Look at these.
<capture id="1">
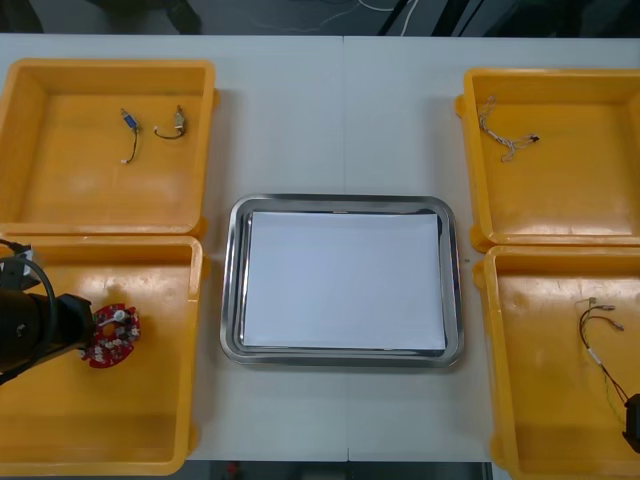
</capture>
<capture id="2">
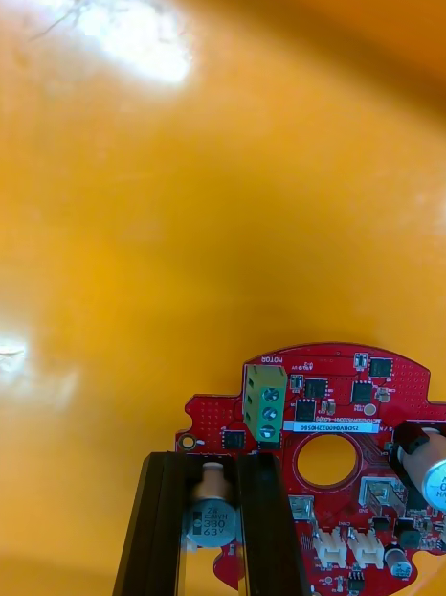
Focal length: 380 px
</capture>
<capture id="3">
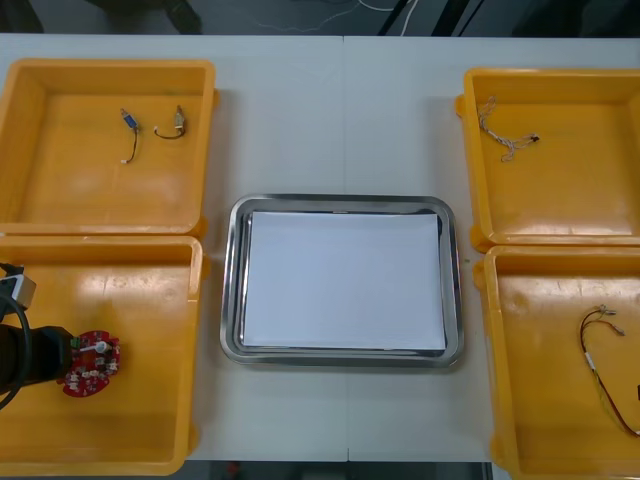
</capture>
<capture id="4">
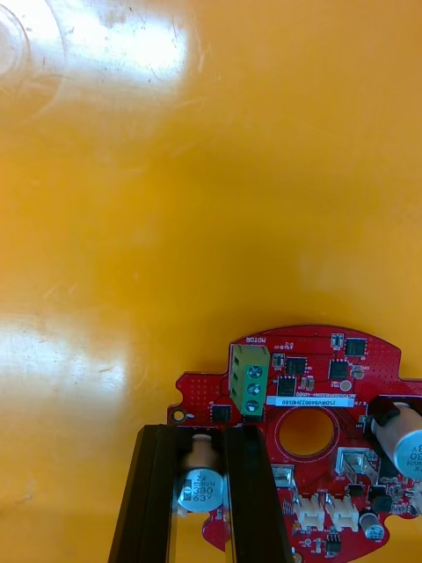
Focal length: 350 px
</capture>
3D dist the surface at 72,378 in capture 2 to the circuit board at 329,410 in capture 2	8 cm
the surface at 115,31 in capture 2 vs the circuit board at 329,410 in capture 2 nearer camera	the surface at 115,31 in capture 2
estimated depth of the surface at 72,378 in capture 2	13 cm
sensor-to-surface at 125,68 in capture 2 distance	9 cm
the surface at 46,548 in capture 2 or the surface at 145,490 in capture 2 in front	the surface at 145,490 in capture 2
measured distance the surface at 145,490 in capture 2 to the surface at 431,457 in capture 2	8 cm
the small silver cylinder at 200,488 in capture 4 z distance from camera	9 cm
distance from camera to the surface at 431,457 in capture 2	10 cm
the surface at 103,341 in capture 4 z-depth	12 cm
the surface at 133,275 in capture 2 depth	12 cm
